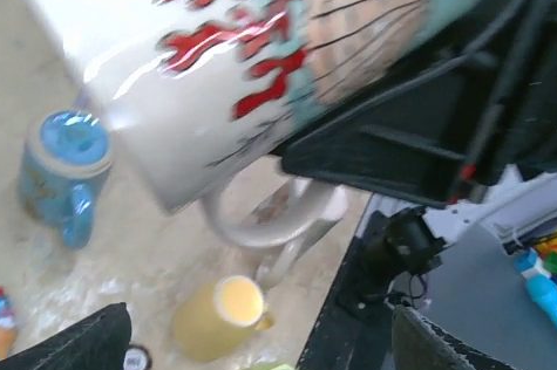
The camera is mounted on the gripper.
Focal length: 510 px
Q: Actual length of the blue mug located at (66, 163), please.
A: 12.6 cm.
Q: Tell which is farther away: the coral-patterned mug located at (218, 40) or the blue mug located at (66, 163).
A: The blue mug.
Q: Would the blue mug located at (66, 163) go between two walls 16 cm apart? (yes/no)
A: Yes.
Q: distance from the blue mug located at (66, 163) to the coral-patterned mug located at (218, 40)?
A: 39.7 cm.
